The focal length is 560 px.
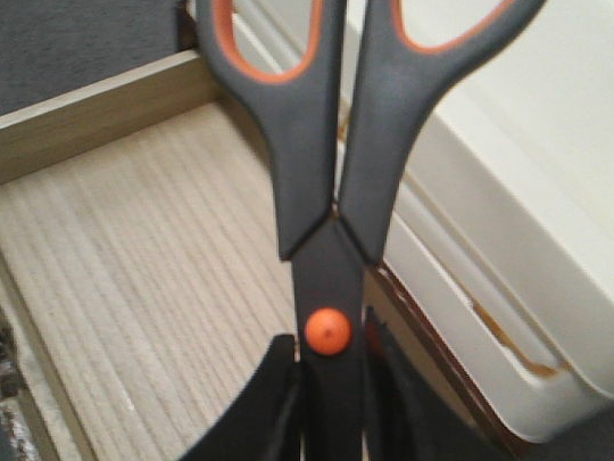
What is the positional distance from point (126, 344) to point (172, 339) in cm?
2.7

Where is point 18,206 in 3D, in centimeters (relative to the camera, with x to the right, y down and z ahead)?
(-19.2, -1.6, 38.3)

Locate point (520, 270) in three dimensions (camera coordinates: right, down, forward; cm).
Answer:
(8.6, 1.6, 22.4)

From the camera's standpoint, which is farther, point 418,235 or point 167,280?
point 167,280

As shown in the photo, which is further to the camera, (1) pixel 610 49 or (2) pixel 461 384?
(1) pixel 610 49

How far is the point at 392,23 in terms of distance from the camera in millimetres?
90

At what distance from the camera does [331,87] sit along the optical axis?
0.093 meters

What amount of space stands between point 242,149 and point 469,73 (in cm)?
35.4

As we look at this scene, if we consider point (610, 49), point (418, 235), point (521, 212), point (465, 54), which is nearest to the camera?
point (465, 54)

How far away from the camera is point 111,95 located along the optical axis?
39.1cm

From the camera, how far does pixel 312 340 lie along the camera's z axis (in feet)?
0.320

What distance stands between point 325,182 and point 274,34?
0.796 ft

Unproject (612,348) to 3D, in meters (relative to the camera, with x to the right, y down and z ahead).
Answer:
(0.109, 0.042, 0.199)

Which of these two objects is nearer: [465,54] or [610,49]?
[465,54]

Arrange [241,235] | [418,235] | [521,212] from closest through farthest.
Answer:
1. [521,212]
2. [418,235]
3. [241,235]

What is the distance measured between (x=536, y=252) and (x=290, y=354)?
0.474 ft

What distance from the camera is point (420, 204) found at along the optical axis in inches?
10.40

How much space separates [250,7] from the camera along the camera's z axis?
32.4cm

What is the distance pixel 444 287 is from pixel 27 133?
0.282 meters

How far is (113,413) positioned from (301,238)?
0.276 metres

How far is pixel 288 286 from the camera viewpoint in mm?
384

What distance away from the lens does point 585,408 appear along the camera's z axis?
23.3 centimetres

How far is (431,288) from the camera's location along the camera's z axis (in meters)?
0.282
